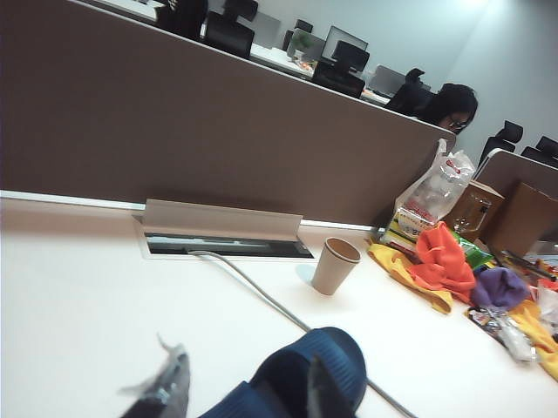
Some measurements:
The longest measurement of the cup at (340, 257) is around 113 millimetres.
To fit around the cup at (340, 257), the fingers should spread 61 millimetres.
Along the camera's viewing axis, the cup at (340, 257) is 754 millimetres out.
